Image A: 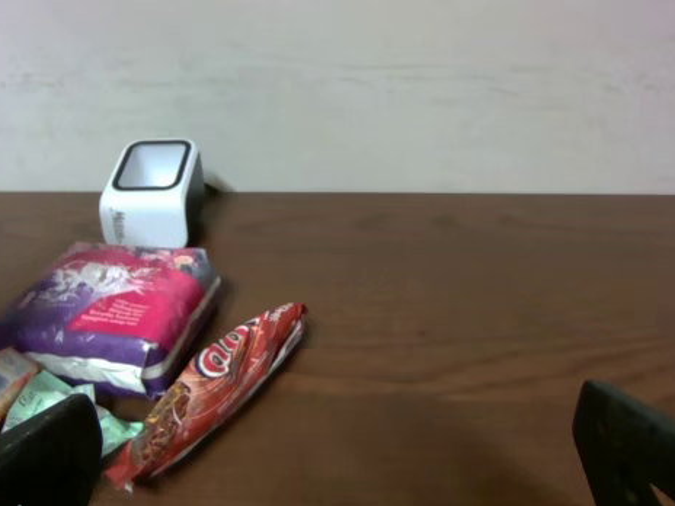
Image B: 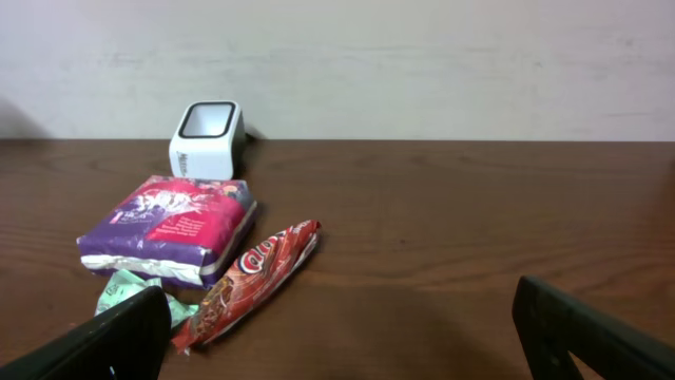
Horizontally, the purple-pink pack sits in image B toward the left.
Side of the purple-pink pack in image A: left.
